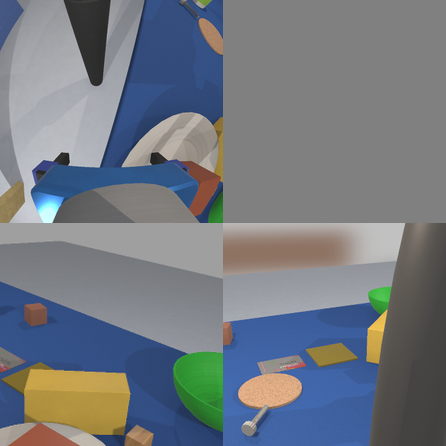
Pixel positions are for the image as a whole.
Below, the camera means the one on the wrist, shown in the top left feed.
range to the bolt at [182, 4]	16 cm
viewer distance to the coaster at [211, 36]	17 cm
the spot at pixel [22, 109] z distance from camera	75 cm
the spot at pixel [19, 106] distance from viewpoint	75 cm
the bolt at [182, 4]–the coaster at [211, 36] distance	10 cm
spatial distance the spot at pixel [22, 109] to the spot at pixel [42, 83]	28 cm
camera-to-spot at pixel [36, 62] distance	76 cm
